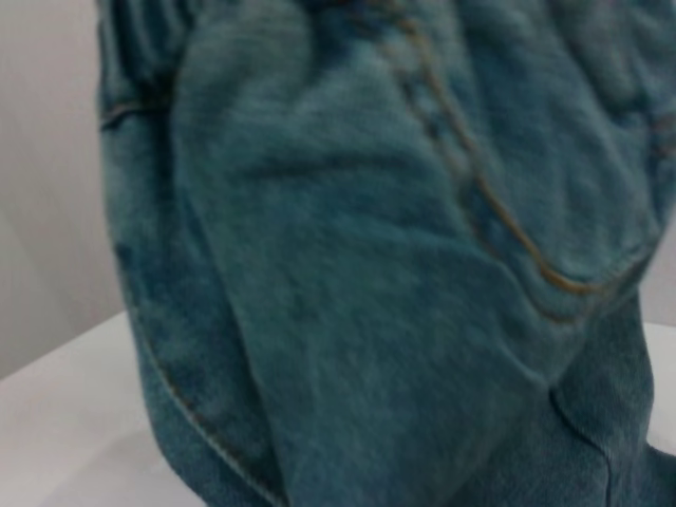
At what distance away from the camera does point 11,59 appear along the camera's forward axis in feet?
2.511

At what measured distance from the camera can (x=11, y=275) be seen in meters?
1.008

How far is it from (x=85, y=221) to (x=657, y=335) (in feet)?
2.422

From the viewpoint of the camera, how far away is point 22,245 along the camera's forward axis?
0.967 meters

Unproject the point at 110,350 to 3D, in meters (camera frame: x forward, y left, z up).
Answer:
(0.623, 0.227, -0.092)

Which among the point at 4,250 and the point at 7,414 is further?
the point at 4,250

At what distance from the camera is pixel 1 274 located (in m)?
1.014

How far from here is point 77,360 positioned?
0.627 meters

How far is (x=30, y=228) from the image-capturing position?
93.6 cm

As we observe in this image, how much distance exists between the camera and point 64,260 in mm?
949

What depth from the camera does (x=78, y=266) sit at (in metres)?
0.946

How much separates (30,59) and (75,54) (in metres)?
0.086

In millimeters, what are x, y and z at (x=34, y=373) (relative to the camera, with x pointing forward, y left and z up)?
(635, 306, -116)

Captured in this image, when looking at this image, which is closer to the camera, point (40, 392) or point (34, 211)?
point (40, 392)

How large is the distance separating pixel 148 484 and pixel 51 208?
1.972 ft

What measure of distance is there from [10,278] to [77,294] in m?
0.120

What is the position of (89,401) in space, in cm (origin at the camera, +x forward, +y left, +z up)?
(53.6, 21.3, -12.2)

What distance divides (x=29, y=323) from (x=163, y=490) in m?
0.762

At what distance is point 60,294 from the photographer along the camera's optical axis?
1.001m

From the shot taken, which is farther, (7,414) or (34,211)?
(34,211)

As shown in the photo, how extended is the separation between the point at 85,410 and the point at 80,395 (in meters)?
0.033
